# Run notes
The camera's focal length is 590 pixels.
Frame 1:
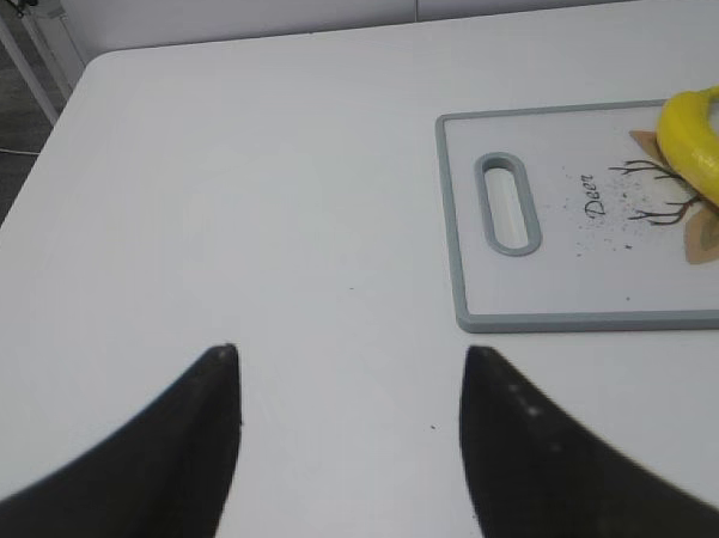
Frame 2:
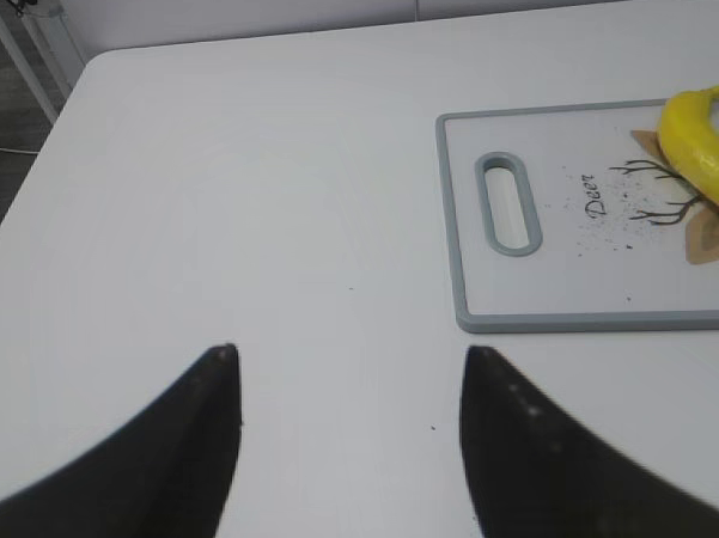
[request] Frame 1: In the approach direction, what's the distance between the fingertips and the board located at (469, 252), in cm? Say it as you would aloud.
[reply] Thirty centimetres.
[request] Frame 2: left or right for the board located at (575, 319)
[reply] Right.
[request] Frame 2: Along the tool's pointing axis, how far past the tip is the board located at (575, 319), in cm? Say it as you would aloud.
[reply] Twenty-four centimetres.
